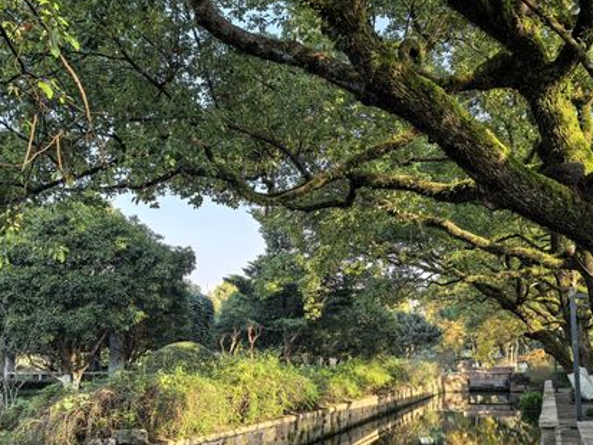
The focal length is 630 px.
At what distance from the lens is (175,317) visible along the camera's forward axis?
76.5 ft

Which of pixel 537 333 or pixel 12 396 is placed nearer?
pixel 12 396

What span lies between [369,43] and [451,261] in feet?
38.2

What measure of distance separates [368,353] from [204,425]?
15764 mm

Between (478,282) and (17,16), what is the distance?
1442cm

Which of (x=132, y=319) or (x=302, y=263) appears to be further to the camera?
(x=132, y=319)

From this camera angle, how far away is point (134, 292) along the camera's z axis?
68.0 feet

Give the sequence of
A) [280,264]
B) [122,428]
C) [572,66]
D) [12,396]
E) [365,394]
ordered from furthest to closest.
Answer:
[365,394] > [280,264] > [12,396] > [122,428] > [572,66]

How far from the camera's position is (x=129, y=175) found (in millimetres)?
7394

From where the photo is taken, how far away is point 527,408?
21055mm

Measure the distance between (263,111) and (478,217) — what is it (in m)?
7.43

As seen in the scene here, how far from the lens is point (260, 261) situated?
2662cm

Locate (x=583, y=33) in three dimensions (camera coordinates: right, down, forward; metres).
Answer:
(2.74, -1.80, 5.89)

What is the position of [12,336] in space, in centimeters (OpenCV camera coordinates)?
(-808, 326, 1860)

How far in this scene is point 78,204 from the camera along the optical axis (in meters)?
7.60

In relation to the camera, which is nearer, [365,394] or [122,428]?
[122,428]

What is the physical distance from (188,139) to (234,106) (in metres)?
1.73

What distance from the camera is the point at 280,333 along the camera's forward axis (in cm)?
2611

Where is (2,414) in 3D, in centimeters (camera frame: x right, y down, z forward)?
(-508, 332, 1128)

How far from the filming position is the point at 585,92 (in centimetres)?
971

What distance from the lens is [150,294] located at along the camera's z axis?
69.3 ft

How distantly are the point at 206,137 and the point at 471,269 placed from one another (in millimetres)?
11766

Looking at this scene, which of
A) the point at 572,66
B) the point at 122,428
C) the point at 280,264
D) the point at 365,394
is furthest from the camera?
the point at 365,394
